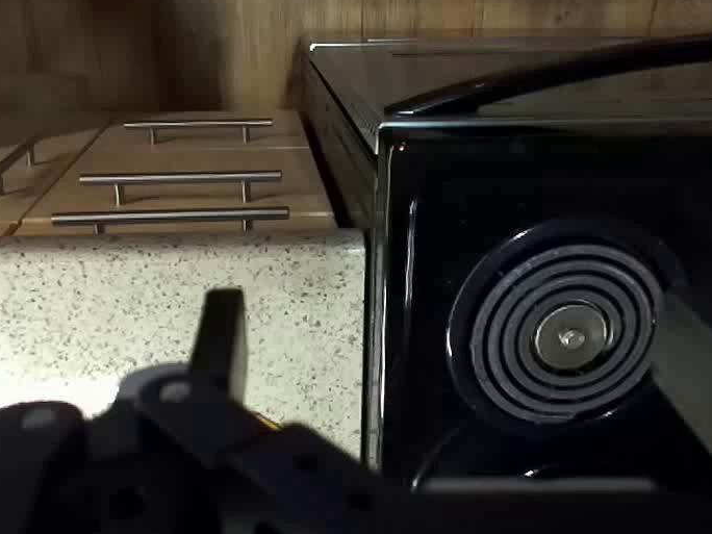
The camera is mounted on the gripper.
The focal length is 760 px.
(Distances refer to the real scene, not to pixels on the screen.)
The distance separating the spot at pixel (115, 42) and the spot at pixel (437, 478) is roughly 39.8 inches.
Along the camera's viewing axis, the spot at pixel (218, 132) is 44.3 inches out.
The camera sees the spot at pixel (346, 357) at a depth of 24.8 inches.
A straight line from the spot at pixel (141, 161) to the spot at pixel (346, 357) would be 17.5 inches long.
